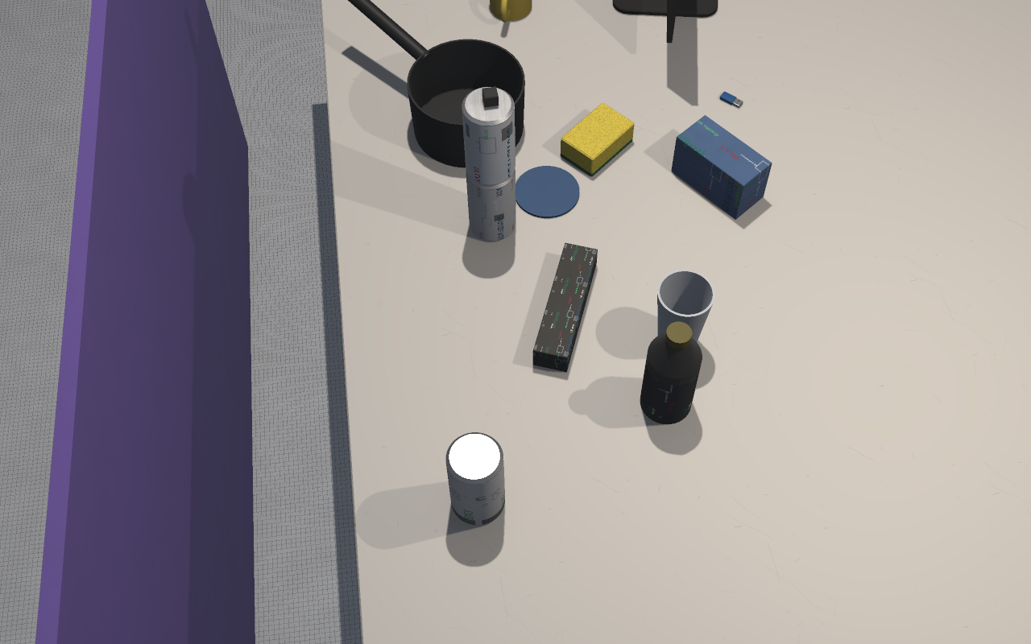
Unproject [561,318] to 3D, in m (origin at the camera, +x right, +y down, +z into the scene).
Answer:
(0.059, -0.005, 1.562)

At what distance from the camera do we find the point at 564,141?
1.728 metres

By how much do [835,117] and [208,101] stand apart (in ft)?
3.913

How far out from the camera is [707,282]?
1.498 metres

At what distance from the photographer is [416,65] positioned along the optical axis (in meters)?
1.741

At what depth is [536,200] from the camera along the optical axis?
5.617ft

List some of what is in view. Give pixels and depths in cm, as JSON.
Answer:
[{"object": "box", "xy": [720, 167], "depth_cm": 165.0}]

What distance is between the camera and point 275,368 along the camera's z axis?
2449 millimetres

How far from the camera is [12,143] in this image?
9.154 ft

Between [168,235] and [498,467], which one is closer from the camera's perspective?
[498,467]

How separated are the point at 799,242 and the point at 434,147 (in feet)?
1.765

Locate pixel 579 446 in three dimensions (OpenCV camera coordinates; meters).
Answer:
(0.080, 0.156, 1.501)

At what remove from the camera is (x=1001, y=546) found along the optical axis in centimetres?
142.3

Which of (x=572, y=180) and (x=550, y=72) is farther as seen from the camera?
(x=550, y=72)

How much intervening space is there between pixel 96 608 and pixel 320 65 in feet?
6.273

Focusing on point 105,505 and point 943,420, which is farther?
point 943,420

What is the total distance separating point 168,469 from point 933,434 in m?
1.012

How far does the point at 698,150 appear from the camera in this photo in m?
1.667
